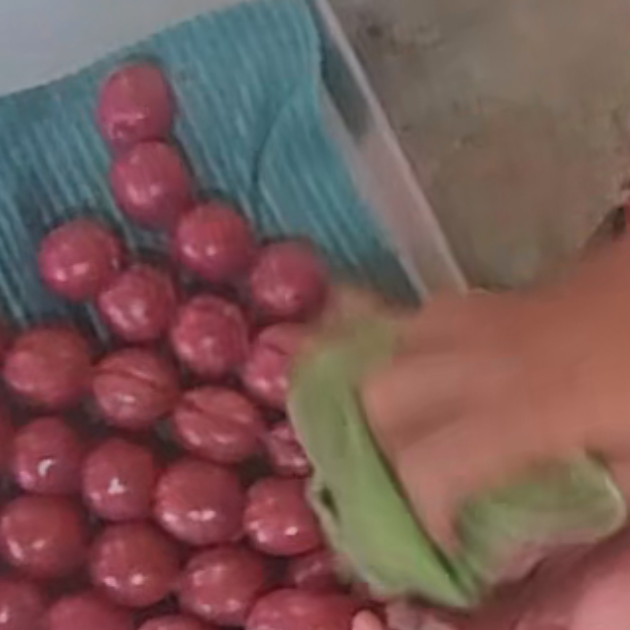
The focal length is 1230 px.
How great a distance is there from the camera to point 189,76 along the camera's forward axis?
1.880 feet

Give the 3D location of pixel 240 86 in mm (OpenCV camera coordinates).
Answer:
(-34, -103, 569)

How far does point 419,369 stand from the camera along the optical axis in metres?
0.44

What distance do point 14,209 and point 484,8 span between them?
0.99 m

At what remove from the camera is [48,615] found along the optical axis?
0.48 metres

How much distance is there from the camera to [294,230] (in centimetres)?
55.4

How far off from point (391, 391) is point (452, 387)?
2.2cm

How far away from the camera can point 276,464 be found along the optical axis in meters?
0.51

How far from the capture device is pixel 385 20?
1.43 metres

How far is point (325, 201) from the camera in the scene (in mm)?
561

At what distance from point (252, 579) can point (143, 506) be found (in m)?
0.05

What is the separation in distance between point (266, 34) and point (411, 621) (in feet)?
0.89

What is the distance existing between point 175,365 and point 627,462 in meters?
0.19

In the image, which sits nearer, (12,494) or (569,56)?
(12,494)

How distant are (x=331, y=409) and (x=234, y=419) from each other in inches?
2.70

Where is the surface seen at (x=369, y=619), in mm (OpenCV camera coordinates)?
(21, 116, 460)

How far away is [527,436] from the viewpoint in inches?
16.97

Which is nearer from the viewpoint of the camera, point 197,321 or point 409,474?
point 409,474

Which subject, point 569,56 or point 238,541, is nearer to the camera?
point 238,541

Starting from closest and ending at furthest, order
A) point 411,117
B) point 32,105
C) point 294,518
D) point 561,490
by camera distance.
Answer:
point 561,490, point 294,518, point 32,105, point 411,117

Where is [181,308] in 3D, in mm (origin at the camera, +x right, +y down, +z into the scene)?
(-56, -3, 519)

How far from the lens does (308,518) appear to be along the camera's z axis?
492 mm

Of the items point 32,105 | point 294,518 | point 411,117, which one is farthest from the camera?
point 411,117
